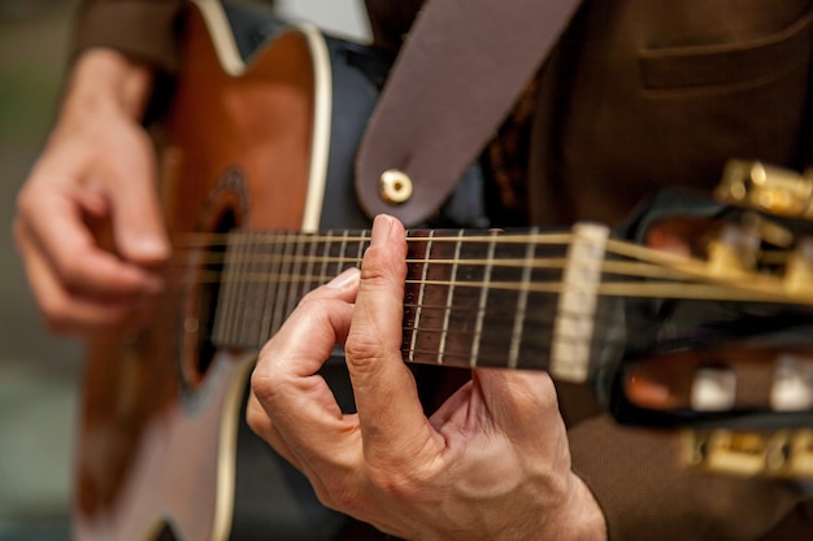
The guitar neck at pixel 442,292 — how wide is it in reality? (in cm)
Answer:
5.2 cm
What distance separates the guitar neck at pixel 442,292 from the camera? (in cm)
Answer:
58.5 cm
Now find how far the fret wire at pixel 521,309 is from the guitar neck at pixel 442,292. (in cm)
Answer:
5.6 cm
